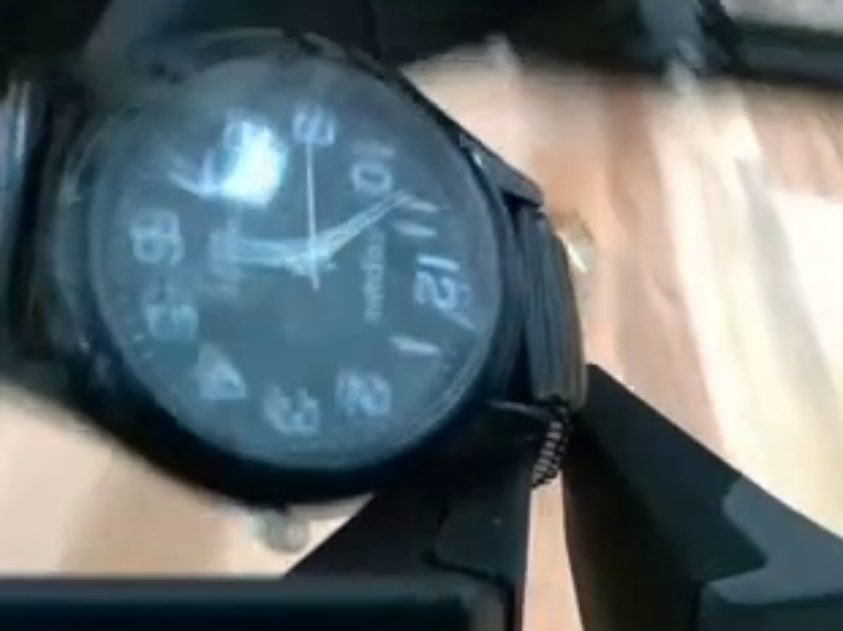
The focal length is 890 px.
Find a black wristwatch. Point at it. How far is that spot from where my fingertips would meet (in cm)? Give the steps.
Where the fingertips would meet: at (545, 400), depth ≈ 10.9 cm
Black wristwatch: at (270, 284), depth ≈ 7.8 cm
Ahead = object depth − fingertip depth = 7.8 − 10.9 = -3.1 cm
Right of the fingertips ≈ -2.7 cm
Down from the fingertips ≈ -1.5 cm
Distance = √(ahead² + right² + down²) = √((-3.1)² + (-2.7)² + (-1.5)²) = 4.4 cm
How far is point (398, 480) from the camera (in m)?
0.079
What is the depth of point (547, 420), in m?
0.092
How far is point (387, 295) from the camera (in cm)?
8.1
